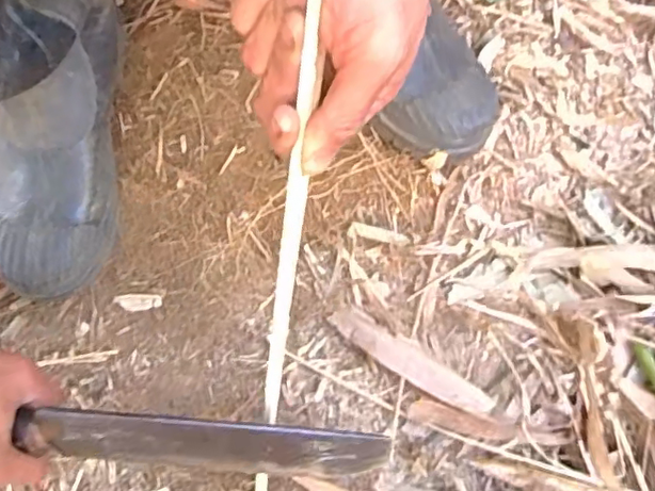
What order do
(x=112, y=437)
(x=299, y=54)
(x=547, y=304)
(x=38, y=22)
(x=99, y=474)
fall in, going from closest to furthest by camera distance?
1. (x=299, y=54)
2. (x=38, y=22)
3. (x=112, y=437)
4. (x=99, y=474)
5. (x=547, y=304)

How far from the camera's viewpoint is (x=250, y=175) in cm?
48.3

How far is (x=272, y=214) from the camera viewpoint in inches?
18.95

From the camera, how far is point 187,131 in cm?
49.0

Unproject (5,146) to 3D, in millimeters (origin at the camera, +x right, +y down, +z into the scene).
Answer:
(-232, -71, 446)

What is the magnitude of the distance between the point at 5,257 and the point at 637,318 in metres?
0.47

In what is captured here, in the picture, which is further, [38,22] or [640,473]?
[640,473]

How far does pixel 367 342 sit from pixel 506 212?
0.15 meters

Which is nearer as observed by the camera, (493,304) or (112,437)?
(112,437)

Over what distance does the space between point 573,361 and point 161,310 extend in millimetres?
317

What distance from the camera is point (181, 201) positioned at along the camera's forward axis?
0.47m

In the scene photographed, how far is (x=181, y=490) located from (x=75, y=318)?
0.16 m

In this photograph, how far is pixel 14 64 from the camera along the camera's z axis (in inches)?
12.65

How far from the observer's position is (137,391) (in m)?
0.46

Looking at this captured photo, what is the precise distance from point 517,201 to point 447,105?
10.5 centimetres

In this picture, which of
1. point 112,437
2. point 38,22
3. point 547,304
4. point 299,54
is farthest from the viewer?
point 547,304

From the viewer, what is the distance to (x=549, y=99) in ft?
1.80

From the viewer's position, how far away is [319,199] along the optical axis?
49.4 cm

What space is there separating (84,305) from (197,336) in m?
0.10

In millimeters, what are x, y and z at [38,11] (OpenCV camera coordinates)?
(-165, -133, 356)

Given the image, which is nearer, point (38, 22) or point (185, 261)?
point (38, 22)

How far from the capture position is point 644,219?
1.713ft

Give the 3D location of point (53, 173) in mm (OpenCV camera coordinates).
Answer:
(-192, -50, 434)
